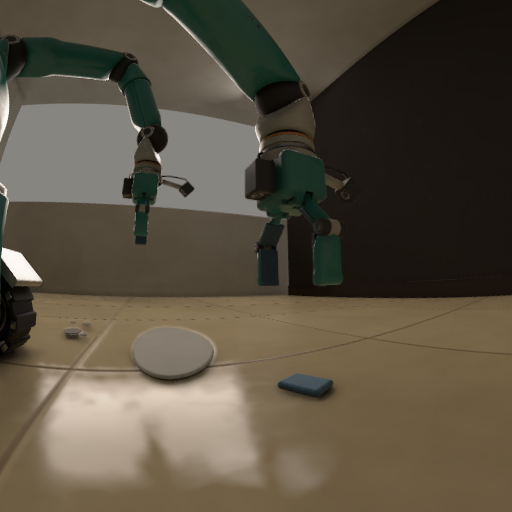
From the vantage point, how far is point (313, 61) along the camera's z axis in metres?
1.71

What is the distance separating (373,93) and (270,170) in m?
1.95

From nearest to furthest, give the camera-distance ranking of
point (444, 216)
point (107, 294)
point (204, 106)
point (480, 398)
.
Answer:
point (480, 398) < point (444, 216) < point (107, 294) < point (204, 106)

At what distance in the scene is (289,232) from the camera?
8.617 feet

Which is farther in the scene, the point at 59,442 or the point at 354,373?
the point at 354,373

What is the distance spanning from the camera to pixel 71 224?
191.4 centimetres

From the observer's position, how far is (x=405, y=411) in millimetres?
159

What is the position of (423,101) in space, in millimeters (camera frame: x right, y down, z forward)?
(1060, -978, 1166)

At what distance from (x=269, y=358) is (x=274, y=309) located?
30.91 inches

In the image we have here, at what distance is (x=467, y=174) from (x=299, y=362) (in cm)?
137.4

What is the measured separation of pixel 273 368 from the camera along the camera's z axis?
31.3cm

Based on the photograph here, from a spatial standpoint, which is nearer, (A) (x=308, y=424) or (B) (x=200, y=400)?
(A) (x=308, y=424)

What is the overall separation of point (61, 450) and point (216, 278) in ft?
7.85

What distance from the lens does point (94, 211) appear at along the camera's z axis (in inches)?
79.63

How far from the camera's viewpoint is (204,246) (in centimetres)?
245.4

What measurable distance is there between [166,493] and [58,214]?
8.431 ft

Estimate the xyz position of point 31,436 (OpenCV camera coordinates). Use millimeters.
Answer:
(-155, 124, 95)

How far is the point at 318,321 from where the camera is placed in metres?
0.72

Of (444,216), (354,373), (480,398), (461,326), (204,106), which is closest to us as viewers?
(480,398)

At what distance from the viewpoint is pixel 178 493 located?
87 millimetres

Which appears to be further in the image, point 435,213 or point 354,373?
point 435,213

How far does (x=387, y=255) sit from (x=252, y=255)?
145.3 centimetres

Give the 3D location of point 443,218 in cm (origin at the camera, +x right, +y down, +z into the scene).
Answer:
(103.9, -20.8, 114.3)
